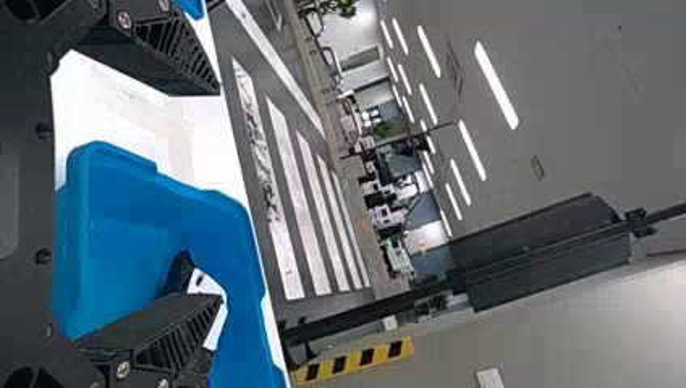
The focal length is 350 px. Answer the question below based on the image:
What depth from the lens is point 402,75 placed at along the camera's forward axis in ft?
24.947

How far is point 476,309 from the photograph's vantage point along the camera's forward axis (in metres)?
1.614

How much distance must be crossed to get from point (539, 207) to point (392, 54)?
4.913 metres

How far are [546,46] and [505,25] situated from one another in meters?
0.790

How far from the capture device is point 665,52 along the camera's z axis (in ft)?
6.873

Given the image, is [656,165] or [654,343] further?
[656,165]

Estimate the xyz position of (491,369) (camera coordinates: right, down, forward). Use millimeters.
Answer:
(846, 1053, 2070)

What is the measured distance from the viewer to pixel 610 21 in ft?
7.948

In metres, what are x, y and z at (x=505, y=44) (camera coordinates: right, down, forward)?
(1.806, -1.705, 4.013)

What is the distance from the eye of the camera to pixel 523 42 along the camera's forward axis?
3609 mm

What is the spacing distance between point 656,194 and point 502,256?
5.971ft

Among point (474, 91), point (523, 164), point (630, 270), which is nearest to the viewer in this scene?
point (630, 270)

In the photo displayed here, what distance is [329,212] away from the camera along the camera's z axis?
16.207 ft

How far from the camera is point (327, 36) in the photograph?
8.021 m

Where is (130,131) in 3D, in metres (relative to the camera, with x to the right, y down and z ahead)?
(-0.254, -0.071, 0.406)

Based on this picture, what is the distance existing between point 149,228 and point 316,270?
323.9cm

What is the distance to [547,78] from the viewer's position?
3.406m

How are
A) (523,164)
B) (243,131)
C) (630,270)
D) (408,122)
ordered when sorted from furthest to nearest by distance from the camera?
(408,122) → (523,164) → (243,131) → (630,270)

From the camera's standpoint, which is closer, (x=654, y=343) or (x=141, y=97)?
(x=141, y=97)

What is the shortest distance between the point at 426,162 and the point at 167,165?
845.6 centimetres

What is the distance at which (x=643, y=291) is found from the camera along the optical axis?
198.4cm

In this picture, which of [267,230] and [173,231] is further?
[267,230]

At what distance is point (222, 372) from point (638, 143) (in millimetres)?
3139
